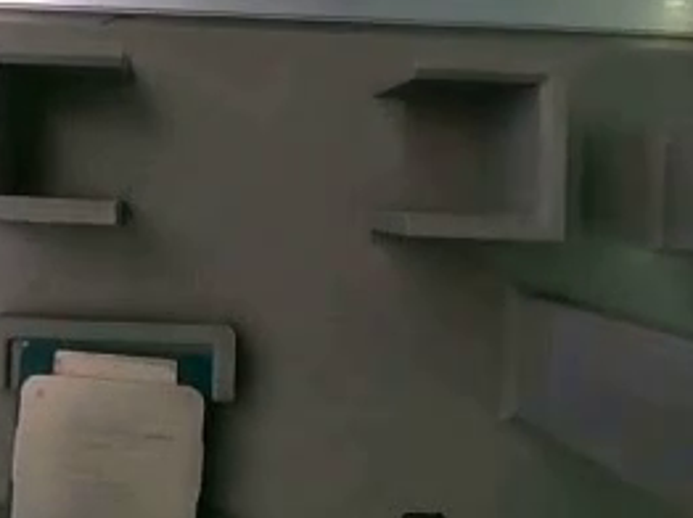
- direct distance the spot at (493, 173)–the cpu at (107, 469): 0.113 metres
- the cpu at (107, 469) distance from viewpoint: 0.241 metres
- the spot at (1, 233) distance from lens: 0.247 metres
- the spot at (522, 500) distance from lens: 0.275 metres
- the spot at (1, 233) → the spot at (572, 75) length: 0.147 metres
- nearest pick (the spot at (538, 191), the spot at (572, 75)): The spot at (538, 191)
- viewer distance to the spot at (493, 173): 0.257 metres
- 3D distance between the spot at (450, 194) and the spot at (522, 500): 0.077 metres
